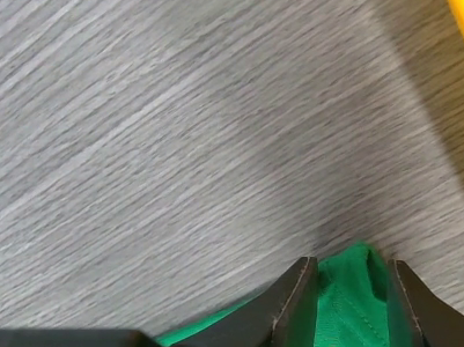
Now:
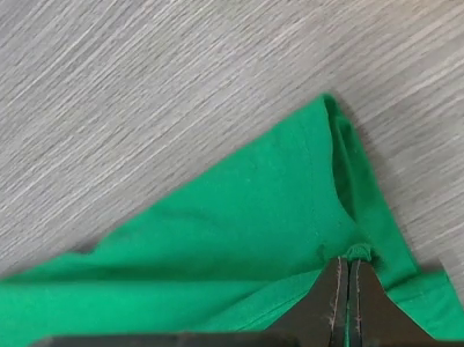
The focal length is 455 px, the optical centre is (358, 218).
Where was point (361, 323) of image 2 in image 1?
on the gripper
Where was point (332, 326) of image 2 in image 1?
on the gripper
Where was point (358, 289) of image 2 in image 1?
on the gripper
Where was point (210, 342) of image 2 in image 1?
on the gripper
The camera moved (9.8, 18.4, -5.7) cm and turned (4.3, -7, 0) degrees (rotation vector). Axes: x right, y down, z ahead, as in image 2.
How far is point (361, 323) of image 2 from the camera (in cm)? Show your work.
Match in image 1: it moves with the camera, so can't triangulate
Depth ≈ 9.0 cm
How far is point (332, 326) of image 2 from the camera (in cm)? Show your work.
Match in image 1: it moves with the camera, so can't triangulate
Depth ≈ 8.8 cm
